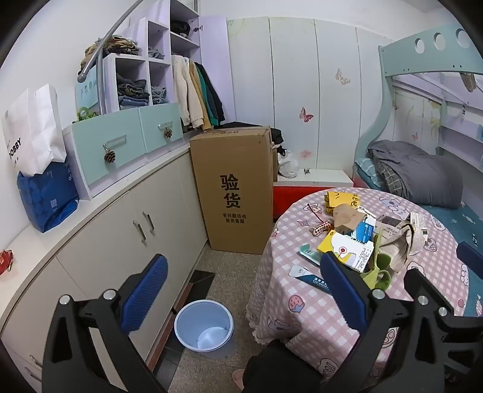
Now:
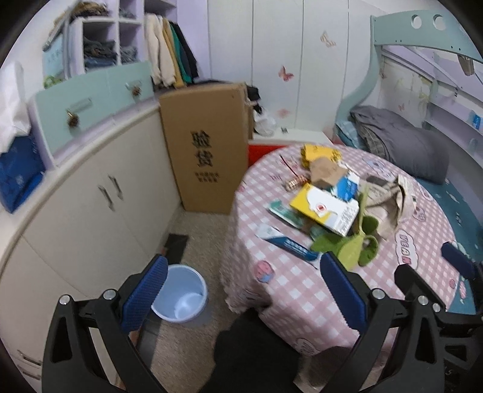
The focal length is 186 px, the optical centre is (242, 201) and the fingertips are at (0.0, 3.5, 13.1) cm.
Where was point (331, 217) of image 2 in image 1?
[351, 257]
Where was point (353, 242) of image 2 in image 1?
[369, 276]
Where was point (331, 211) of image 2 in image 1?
[350, 252]
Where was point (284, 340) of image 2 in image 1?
[309, 363]
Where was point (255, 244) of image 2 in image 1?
[288, 281]
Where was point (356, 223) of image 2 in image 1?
[372, 260]
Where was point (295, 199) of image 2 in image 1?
[321, 243]
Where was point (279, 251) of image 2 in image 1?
[308, 287]
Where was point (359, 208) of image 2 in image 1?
[374, 248]
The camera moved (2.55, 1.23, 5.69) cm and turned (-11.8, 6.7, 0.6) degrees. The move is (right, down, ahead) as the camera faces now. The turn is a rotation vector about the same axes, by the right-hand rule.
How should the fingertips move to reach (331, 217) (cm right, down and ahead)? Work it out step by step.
In image 1: (351, 257)
Lens distortion: too large to triangulate
Depth by eye ≈ 23.9 cm
Right of the camera ≈ 12.5 cm
Down from the camera ≈ 2.2 cm
Offset = (right, down, depth) − fingertips = (12.5, 2.2, 23.9) − (0.0, 3.5, 13.1) = (12.5, -1.3, 10.8) cm
If I closed now, would that point be between the fingertips? no
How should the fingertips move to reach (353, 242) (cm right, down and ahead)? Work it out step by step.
In image 1: (369, 276)
Lens distortion: too large to triangulate
Depth by eye ≈ 22.6 cm
Right of the camera ≈ 15.8 cm
Down from the camera ≈ 5.7 cm
Offset = (right, down, depth) − fingertips = (15.8, 5.7, 22.6) − (0.0, 3.5, 13.1) = (15.8, 2.2, 9.5) cm
If I closed now, would that point be between the fingertips? no
